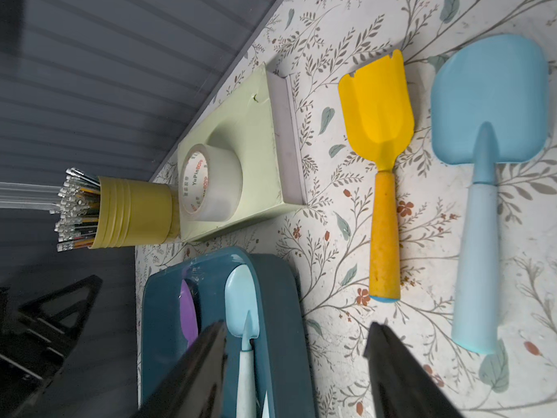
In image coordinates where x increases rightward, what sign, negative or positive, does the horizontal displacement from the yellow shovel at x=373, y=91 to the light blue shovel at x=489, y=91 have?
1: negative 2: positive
2
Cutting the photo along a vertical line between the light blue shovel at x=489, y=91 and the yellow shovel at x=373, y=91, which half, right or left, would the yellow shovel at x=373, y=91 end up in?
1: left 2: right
1
